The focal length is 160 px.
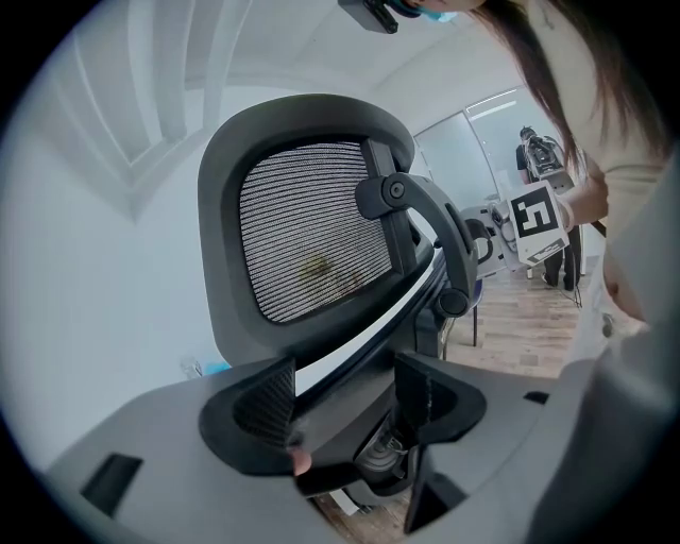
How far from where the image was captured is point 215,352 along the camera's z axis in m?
0.56

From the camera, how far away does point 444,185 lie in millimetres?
2122

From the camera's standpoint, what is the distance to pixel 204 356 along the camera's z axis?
20.71 inches

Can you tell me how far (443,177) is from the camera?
2076 millimetres

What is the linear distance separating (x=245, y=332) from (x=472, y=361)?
1.49 m

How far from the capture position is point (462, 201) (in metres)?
2.07

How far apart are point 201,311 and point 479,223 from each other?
0.92 metres

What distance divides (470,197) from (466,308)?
2948 millimetres

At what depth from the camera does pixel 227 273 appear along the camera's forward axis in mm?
83

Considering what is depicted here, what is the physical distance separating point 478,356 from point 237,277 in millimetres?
1531

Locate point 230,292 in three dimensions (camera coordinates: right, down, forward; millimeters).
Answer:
(-66, 12, 84)

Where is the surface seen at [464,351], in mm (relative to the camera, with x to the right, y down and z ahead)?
(1020, 648, 1046)

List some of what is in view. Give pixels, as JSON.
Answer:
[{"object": "mesh panel", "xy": [313, 239]}]

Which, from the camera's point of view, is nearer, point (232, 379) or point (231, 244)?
point (232, 379)

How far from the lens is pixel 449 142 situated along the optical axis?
1.75m

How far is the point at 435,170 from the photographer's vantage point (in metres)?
2.09
